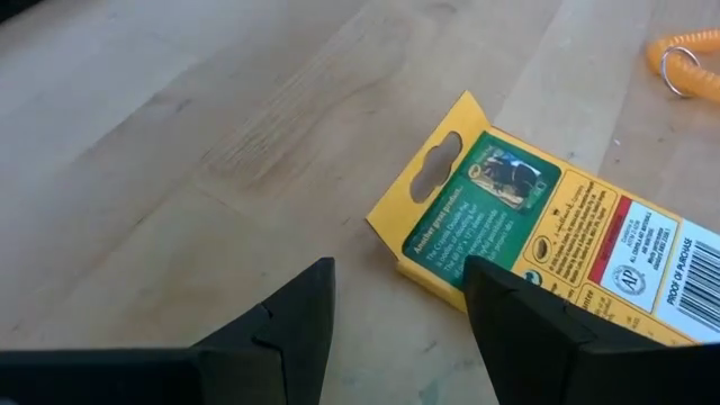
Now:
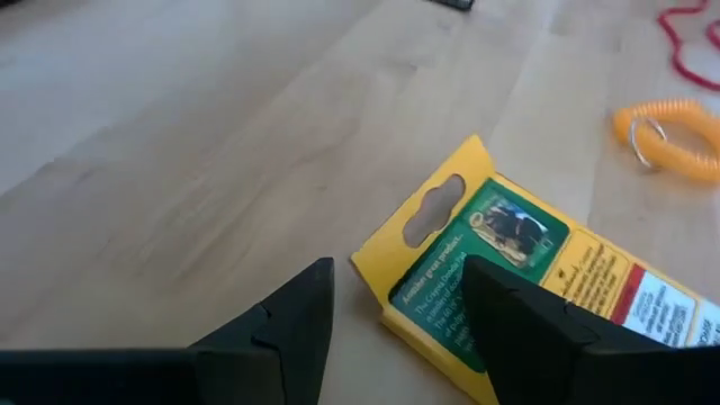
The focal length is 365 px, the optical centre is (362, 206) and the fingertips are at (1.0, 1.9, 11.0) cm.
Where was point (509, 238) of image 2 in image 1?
[506, 184]
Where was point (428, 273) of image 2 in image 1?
[434, 224]
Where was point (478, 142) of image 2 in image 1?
[471, 98]
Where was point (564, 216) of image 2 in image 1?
[555, 159]
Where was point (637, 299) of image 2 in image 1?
[625, 227]
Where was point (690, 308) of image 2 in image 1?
[672, 229]
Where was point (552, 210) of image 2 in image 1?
[544, 155]
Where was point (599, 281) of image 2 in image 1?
[590, 215]
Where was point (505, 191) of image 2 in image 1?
[500, 142]
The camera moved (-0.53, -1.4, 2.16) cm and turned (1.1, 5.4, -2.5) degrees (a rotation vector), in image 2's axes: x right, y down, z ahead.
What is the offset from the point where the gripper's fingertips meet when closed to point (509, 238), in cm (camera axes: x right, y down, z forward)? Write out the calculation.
Same point in image 1: (506, 184)
Lens distortion: small
Without the rotation = (506, 184) rotated by (-1.1, -5.4, 2.5) degrees = (468, 197)
Parallax in x = 468 - 509 = -41 px
Pixels from centre = 468 - 362 = 106 px
Depth = (focal length * move right - pixels from centre * move ahead) / parallax = (365 * (-0.53) - 106 * 2.16) / (-41) = (-193.45 - 228.96) / (-41) = -422.41 / (-41) = 10.3 cm
Right of the camera = (x - centre x) * depth / focal length = (509 - 362) * 10.3 / 365 = 4.1 cm
Down from the camera = (y - centre y) * depth / focal length = (238 - 206) * 10.3 / 365 = 0.9 cm
Offset = (right, down, depth) - fingertips = (4.1, 0.9, 10.3) - (1.0, 1.9, 11.0) = (3.1, -1.0, -0.7) cm
If I closed now, would that point be between the fingertips? maybe
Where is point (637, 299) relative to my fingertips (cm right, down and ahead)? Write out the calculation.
Same point in image 1: (625, 227)
Lens distortion: small
Without the rotation = (625, 227) rotated by (-1.1, -5.4, 2.5) degrees = (575, 243)
Parallax in x = 575 - 637 = -62 px
Pixels from centre = 575 - 362 = 213 px
Depth = (focal length * move right - pixels from centre * move ahead) / parallax = (365 * (-0.53) - 213 * 2.16) / (-62) = (-193.45 - 460.08) / (-62) = -653.53 / (-62) = 10.5 cm
Right of the camera = (x - centre x) * depth / focal length = (637 - 362) * 10.5 / 365 = 7.9 cm
Down from the camera = (y - centre y) * depth / focal length = (299 - 206) * 10.5 / 365 = 2.7 cm
Offset = (right, down, depth) - fingertips = (7.9, 2.7, 10.5) - (1.0, 1.9, 11.0) = (6.9, 0.8, -0.5) cm
If I closed now, would that point be between the fingertips? no
